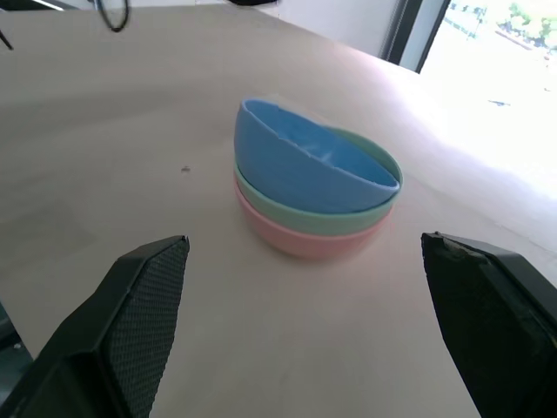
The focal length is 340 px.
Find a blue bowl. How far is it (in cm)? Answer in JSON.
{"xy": [308, 169], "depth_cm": 23.4}
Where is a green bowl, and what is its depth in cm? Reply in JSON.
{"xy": [308, 222], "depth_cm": 25.4}
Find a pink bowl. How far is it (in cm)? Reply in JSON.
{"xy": [305, 246], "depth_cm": 27.0}
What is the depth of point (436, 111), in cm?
60.9
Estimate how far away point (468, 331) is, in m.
0.075
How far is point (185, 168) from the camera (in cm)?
34.9
